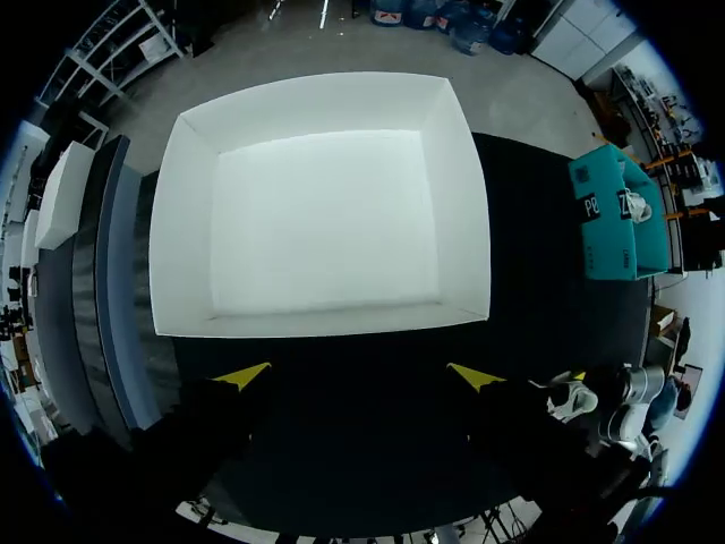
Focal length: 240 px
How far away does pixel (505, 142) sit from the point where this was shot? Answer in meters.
0.360 meters
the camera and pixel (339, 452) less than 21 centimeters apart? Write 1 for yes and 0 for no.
0
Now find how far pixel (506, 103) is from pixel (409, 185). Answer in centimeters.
35.6 centimeters
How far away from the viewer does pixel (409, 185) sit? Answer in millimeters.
353 millimeters
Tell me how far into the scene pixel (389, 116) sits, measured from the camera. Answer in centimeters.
31.1 centimeters
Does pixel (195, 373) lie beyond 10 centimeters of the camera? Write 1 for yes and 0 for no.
1
